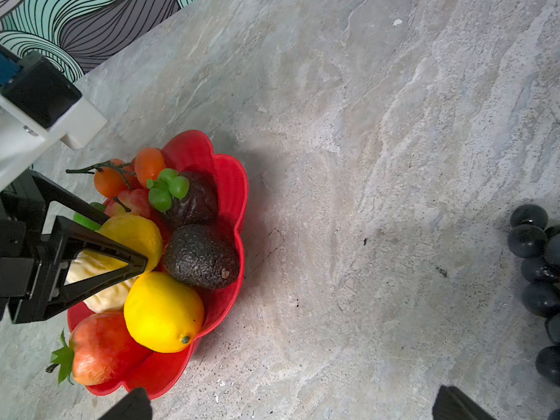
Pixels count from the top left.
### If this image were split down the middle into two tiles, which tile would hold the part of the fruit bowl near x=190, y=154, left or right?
Left.

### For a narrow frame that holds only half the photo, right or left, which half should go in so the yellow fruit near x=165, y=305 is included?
Left.

